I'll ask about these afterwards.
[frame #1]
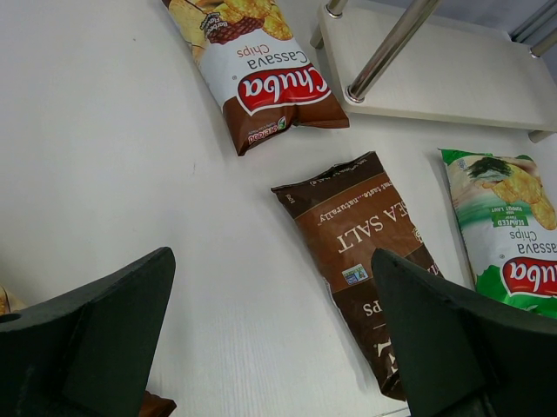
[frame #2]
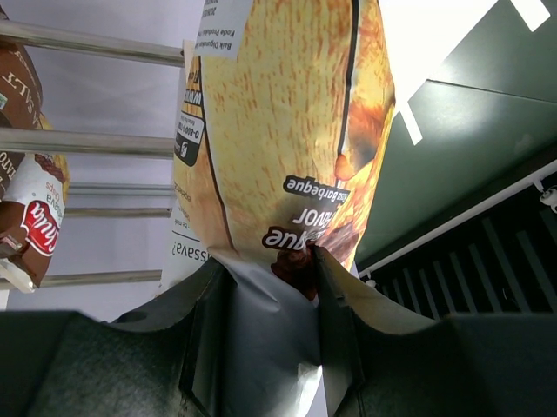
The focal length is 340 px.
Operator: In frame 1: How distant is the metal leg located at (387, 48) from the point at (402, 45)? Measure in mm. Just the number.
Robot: 16
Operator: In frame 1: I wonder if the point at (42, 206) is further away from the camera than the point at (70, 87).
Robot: No
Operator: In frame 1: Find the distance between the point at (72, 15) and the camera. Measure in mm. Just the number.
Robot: 445
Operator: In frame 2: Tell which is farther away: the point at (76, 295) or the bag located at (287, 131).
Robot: point at (76, 295)
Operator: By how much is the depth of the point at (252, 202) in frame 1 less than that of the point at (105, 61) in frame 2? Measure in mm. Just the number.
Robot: 184
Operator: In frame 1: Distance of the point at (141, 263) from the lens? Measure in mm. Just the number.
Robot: 119
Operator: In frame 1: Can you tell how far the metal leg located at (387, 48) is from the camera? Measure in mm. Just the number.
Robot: 389
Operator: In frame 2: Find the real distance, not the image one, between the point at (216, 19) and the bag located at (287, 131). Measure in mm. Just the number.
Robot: 43
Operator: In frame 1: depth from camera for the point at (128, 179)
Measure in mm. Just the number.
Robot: 391
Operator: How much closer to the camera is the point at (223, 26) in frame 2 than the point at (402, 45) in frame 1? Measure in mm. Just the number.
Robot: 274
